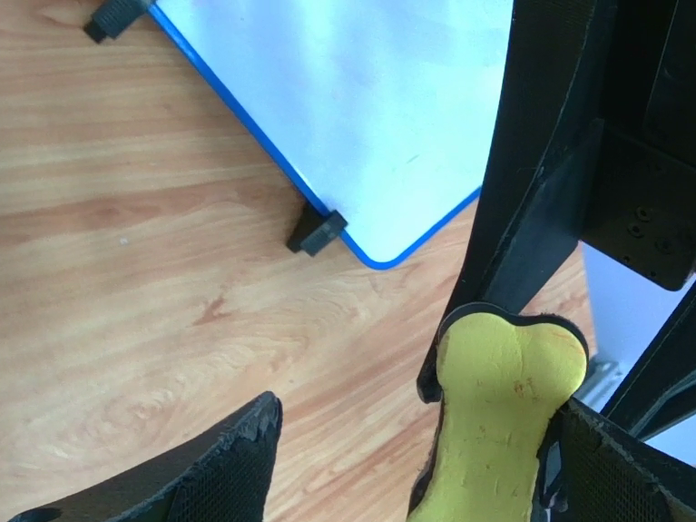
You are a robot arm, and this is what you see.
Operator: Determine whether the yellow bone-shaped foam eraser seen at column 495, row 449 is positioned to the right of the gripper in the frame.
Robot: yes
